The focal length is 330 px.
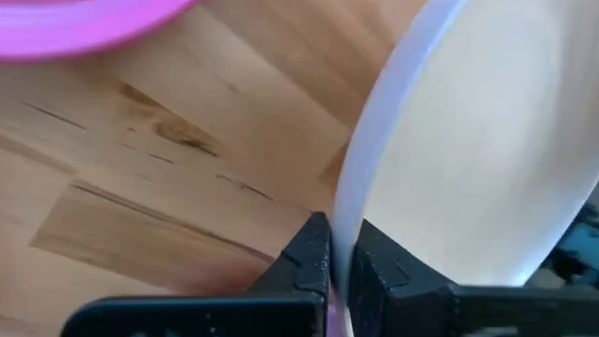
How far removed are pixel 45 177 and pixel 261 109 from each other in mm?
100

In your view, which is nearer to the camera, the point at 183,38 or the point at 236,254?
the point at 183,38

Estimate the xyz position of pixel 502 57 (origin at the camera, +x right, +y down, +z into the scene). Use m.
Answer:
(0.074, -0.041, 0.119)

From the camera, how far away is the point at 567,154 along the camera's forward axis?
0.556 feet

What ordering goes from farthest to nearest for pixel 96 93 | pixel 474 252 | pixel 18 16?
1. pixel 474 252
2. pixel 96 93
3. pixel 18 16

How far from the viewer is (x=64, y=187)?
14.7 cm

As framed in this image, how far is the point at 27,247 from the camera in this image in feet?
0.498

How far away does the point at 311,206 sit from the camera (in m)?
0.201

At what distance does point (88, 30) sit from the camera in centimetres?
10.9

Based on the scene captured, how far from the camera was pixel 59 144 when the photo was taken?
5.52 inches

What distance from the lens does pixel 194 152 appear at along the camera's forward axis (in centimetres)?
16.2

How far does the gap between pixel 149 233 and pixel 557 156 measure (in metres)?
0.216

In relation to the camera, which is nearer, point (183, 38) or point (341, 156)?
point (183, 38)

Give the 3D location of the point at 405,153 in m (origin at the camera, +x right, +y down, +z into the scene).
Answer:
(0.036, -0.005, 0.111)

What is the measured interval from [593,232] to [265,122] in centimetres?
25.7

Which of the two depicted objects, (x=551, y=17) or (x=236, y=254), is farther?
(x=236, y=254)

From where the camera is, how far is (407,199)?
0.123 m

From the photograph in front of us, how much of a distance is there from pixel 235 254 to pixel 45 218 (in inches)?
3.70

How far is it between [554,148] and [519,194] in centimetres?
2.9

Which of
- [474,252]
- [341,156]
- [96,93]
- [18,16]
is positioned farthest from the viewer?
[341,156]

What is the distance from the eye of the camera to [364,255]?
0.244ft

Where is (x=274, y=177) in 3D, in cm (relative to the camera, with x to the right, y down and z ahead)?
(-1.4, 0.5, 18.4)

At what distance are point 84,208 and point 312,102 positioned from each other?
122 millimetres
